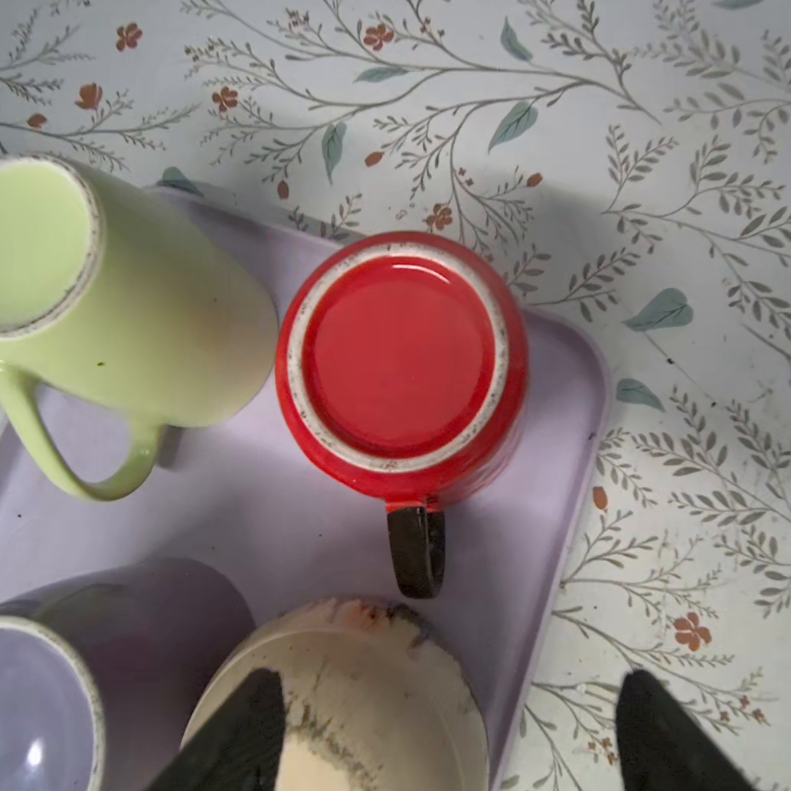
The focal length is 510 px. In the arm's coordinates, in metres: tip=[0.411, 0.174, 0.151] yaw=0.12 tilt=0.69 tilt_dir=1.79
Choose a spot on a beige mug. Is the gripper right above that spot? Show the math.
Beige mug: at (379, 719)
Going straight down, the gripper lands at: (471, 596)
Error right in the image ≈ -0.025 m
Error up in the image ≈ -0.022 m
Image right, in the arm's axes = (cos(yaw), sin(yaw)) = (cos(0.12), sin(0.12)) = (0.993, 0.120)
Image up, in the arm's axes = (-sin(yaw), cos(yaw)) = (-0.120, 0.993)
Move = error right · image right + error up · image up = -0.025 · (0.993, 0.120) + (-0.022) · (-0.120, 0.993) = (-0.022, -0.025) m
New position = tip + move = (0.411, 0.174) + (-0.022, -0.025) = (0.389, 0.149) m
Distance to move = √((-0.022)² + (-0.025)²) = 0.033 m
Lined up (within 0.02 m)? 0.033 ≥ 0.02, so no
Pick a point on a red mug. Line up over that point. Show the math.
Red mug: at (398, 358)
Going straight down, the gripper lands at: (471, 596)
Error right in the image ≈ -0.019 m
Error up in the image ≈ 0.077 m
Image right, in the arm's axes = (cos(yaw), sin(yaw)) = (cos(0.12), sin(0.12)) = (0.993, 0.120)
Image up, in the arm's axes = (-sin(yaw), cos(yaw)) = (-0.120, 0.993)
Move = error right · image right + error up · image up = -0.019 · (0.993, 0.120) + 0.077 · (-0.120, 0.993) = (-0.028, 0.074) m
New position = tip + move = (0.411, 0.174) + (-0.028, 0.074) = (0.383, 0.248) m
Distance to move = √((-0.028)² + 0.074²) = 0.079 m
Lined up before moving (within 0.02 m)? 0.079 ≥ 0.02, so no
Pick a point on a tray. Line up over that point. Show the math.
Tray: at (253, 520)
Going straight down, the gripper lands at: (471, 596)
Error right in the image ≈ -0.103 m
Error up in the image ≈ 0.032 m
Image right, in the arm's axes = (cos(yaw), sin(yaw)) = (cos(0.12), sin(0.12)) = (0.993, 0.120)
Image up, in the arm's axes = (-sin(yaw), cos(yaw)) = (-0.120, 0.993)
Move = error right · image right + error up · image up = -0.103 · (0.993, 0.120) + 0.032 · (-0.120, 0.993) = (-0.106, 0.019) m
New position = tip + move = (0.411, 0.174) + (-0.106, 0.019) = (0.305, 0.193) m
Distance to move = √((-0.106)² + 0.019²) = 0.108 m
Lined up before moving (within 0.02 m)? 0.108 ≥ 0.02, so no
